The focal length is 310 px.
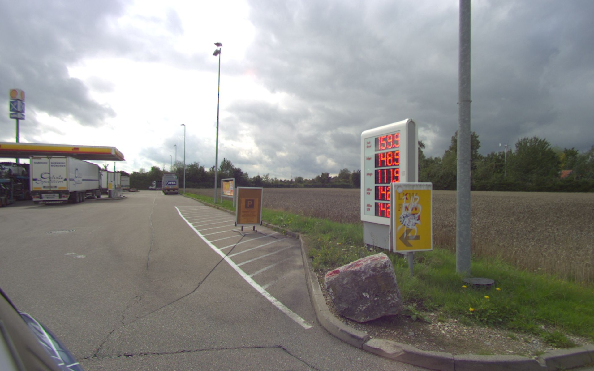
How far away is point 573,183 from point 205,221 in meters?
56.7

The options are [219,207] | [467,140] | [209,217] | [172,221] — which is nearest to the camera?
[467,140]

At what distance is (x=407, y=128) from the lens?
5612 mm

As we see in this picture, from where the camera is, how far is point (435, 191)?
14.9 feet

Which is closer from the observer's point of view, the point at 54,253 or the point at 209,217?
the point at 54,253

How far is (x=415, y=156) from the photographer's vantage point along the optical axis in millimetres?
5653

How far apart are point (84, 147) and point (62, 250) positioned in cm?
3150

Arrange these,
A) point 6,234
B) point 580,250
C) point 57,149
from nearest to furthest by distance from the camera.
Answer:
point 580,250 → point 6,234 → point 57,149

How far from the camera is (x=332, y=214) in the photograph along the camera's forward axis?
38.4 ft

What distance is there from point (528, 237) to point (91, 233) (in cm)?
1212

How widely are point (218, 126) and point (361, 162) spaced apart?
65.8 ft

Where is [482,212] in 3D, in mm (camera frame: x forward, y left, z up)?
(10357, -6385, -911)

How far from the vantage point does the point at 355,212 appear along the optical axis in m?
11.7

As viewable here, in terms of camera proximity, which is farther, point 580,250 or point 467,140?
point 580,250

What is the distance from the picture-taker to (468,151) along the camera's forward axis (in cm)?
455

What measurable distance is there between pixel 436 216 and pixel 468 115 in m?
1.52

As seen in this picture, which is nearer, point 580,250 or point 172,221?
point 580,250

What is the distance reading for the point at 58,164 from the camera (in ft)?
83.4

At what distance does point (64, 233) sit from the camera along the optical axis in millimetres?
10131

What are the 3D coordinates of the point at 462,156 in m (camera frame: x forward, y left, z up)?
(4.67, -2.57, 0.41)

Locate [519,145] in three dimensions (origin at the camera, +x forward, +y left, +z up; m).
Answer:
(55.74, -41.03, 6.88)

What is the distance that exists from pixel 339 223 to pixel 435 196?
5248 millimetres

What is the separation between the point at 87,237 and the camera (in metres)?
9.02
